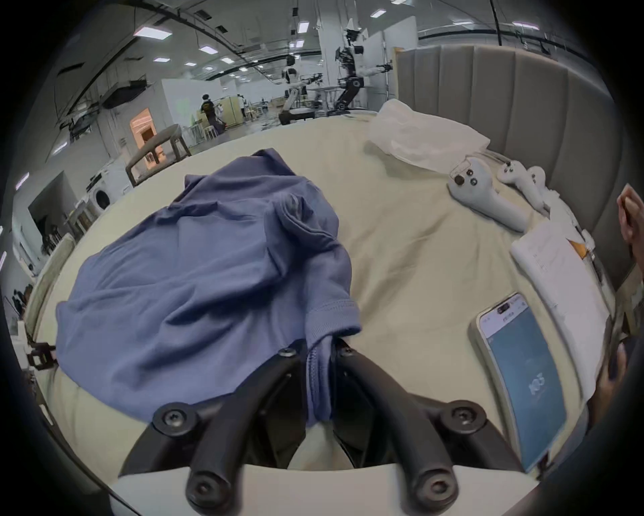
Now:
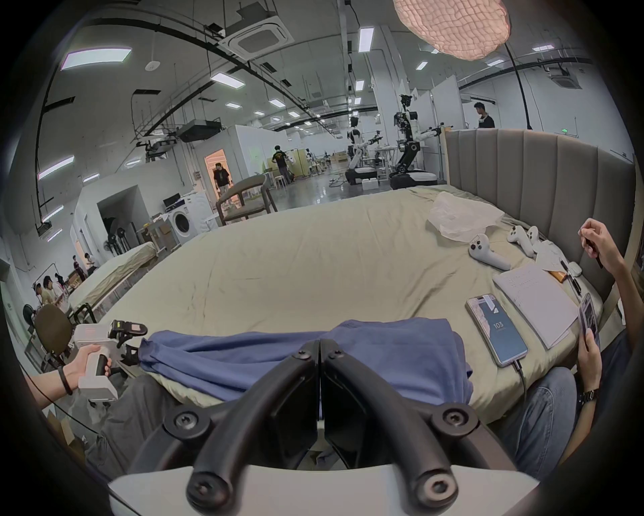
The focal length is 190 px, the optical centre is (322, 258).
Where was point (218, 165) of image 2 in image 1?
[146, 128]
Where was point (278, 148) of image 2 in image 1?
[206, 97]
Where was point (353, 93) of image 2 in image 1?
[295, 37]
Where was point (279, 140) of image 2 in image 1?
[210, 89]
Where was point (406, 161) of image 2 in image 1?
[346, 97]
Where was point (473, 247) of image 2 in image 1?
[459, 181]
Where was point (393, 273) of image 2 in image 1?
hidden
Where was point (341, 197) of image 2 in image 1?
hidden
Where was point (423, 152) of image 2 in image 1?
[367, 91]
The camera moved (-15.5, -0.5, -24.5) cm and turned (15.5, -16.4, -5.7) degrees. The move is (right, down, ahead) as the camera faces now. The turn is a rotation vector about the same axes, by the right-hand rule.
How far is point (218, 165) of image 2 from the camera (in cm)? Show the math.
Match in image 1: (146, 128)
Lens distortion: too large to triangulate
Depth ≈ 659.2 cm
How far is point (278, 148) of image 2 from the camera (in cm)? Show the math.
Match in image 1: (206, 97)
Lens distortion: too large to triangulate
Depth ≈ 659.5 cm
